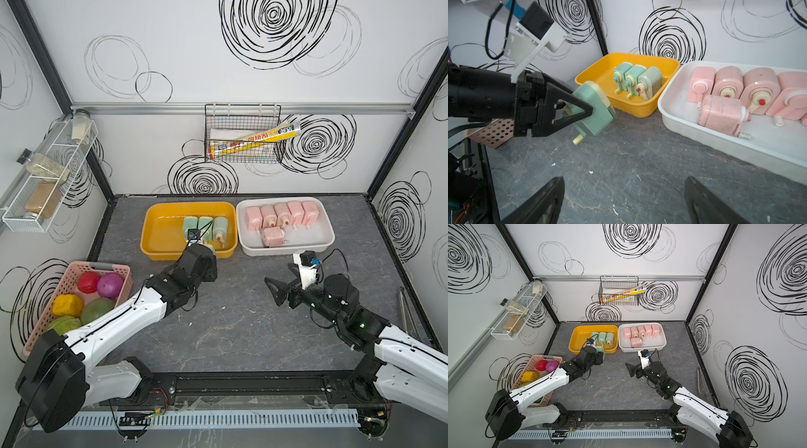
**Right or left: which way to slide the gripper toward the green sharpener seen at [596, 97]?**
Left

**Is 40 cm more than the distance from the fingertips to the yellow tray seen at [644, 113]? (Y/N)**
Y

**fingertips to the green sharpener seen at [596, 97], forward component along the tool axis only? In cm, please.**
Around 14.5 cm

